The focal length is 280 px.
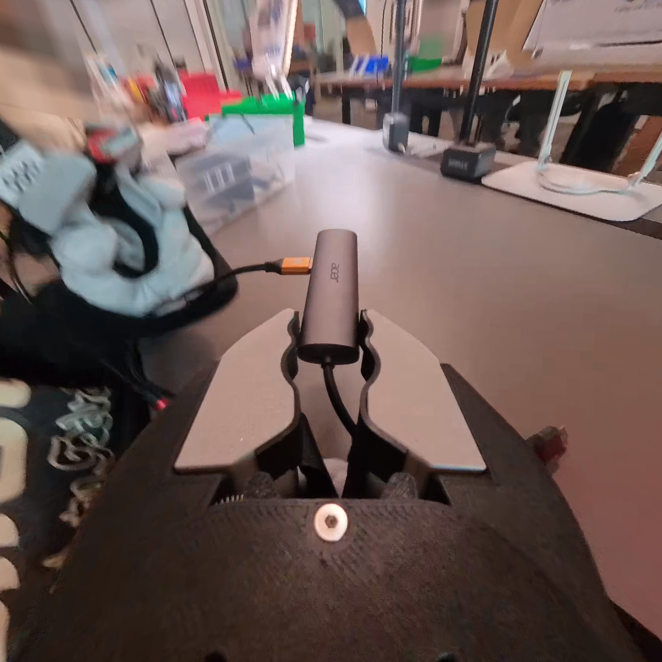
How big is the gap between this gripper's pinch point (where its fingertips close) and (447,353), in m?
0.14

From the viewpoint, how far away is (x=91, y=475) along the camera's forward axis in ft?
0.66

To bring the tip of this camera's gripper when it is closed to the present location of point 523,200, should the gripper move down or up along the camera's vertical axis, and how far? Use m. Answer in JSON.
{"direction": "up", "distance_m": 0.195}

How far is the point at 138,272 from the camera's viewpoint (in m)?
0.20

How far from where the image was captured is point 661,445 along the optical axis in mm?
173

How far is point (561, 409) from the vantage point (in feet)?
0.64

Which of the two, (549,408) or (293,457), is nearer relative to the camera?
(293,457)

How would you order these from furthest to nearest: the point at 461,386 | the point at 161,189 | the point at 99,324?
the point at 99,324 > the point at 161,189 > the point at 461,386

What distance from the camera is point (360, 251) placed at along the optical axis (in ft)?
1.21

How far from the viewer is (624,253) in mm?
317

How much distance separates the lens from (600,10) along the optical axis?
1.099 feet

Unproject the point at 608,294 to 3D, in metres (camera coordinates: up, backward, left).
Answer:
(0.035, -0.272, -0.272)

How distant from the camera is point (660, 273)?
11.32 inches

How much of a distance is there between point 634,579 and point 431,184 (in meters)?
0.54

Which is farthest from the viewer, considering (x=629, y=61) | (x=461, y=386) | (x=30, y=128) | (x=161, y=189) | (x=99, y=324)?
(x=629, y=61)

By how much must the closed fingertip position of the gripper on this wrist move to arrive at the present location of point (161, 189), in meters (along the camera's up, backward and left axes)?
(0.076, -0.020, 0.100)

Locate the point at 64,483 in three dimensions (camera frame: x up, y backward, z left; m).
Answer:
(-0.104, -0.189, 0.181)

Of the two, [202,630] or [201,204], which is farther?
[201,204]

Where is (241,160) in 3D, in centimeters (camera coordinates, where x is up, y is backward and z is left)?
(27.2, -44.3, 14.2)

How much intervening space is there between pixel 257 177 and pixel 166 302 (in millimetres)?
354

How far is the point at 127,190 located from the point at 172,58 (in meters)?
6.92

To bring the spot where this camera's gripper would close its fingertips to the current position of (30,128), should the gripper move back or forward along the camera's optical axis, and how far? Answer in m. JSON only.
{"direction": "forward", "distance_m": 0.043}

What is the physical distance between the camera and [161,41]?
15.232 feet

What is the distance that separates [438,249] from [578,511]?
288mm

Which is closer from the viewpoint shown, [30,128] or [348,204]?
[30,128]

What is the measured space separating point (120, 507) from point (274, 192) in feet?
1.92

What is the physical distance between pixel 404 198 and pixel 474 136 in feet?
8.48
